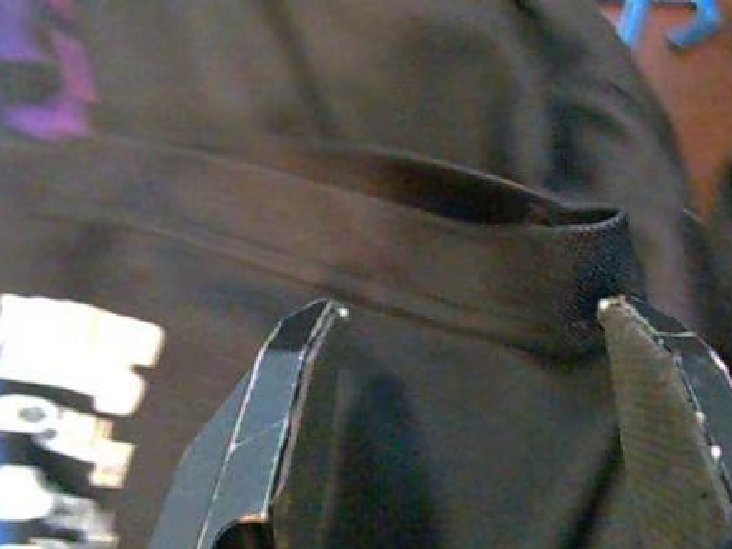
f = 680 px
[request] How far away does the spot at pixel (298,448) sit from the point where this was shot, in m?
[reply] approx. 0.070 m
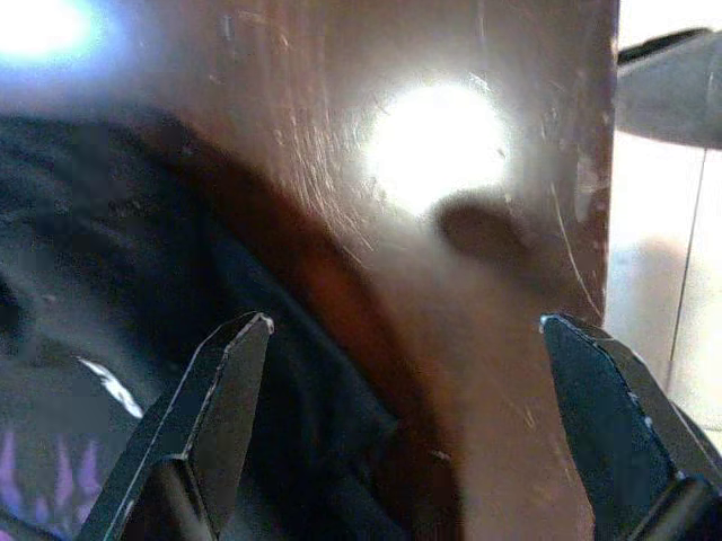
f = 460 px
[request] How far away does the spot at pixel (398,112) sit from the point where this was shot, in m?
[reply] approx. 0.138 m
